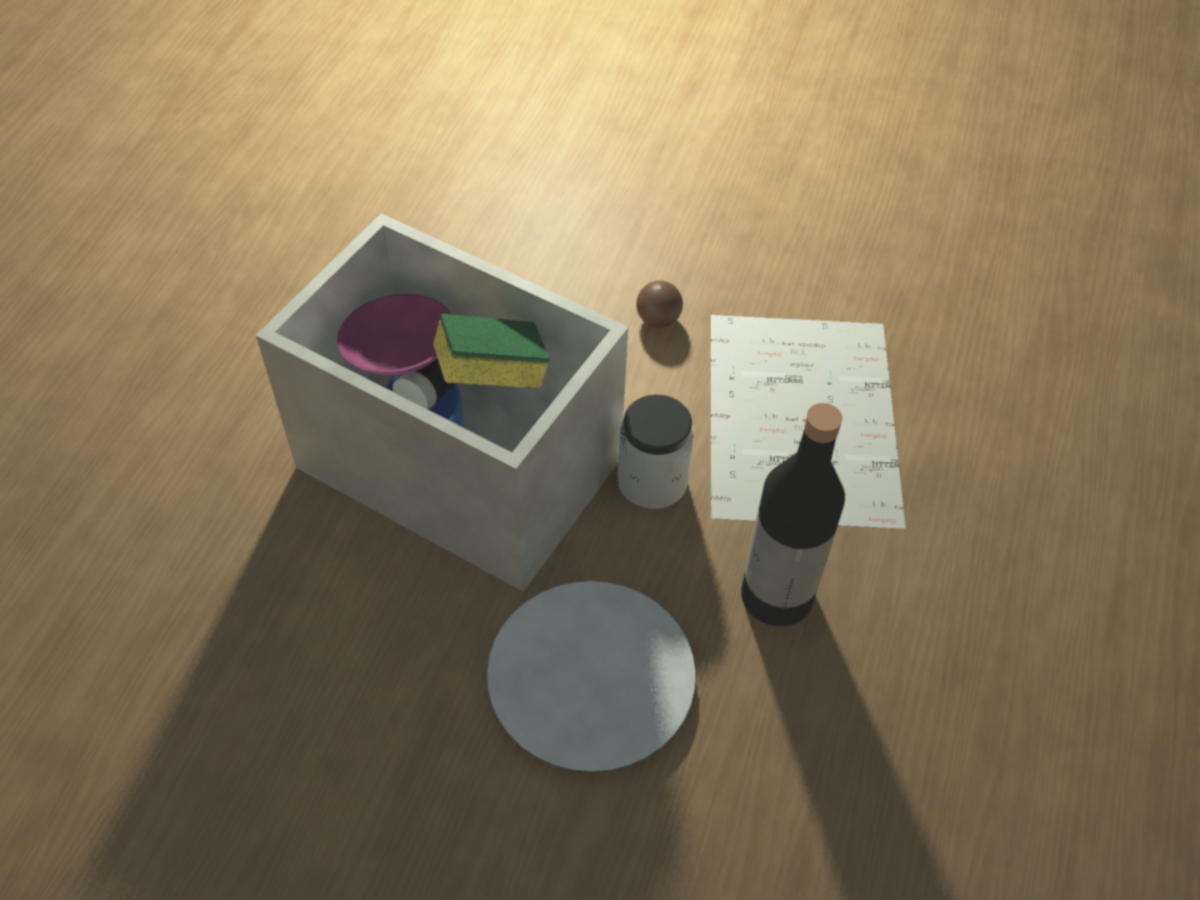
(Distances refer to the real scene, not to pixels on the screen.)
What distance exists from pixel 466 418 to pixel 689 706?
16.92 inches

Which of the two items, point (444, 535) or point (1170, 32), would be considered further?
point (1170, 32)

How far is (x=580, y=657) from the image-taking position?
49.22 inches

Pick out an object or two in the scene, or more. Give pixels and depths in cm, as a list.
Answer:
- plate (591, 676): 123.8 cm

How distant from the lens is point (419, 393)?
126.2 centimetres

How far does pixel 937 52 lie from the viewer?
1.85m

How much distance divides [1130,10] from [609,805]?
1.50 metres

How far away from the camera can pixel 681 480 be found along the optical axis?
1334 millimetres

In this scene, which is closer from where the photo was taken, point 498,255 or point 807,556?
point 807,556

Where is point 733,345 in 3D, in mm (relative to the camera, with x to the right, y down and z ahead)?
(160, -125, 1503)

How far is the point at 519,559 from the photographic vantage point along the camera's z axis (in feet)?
4.10

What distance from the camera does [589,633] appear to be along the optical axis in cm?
126.6

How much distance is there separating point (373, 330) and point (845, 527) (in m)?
0.55

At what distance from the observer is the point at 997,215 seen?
5.402 ft

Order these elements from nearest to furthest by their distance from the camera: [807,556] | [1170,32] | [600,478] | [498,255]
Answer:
[807,556] → [600,478] → [498,255] → [1170,32]

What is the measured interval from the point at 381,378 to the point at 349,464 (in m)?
0.17

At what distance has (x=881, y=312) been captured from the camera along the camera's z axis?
1540 mm

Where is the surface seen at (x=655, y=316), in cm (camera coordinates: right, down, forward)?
(6.6, -15.8, 148.1)
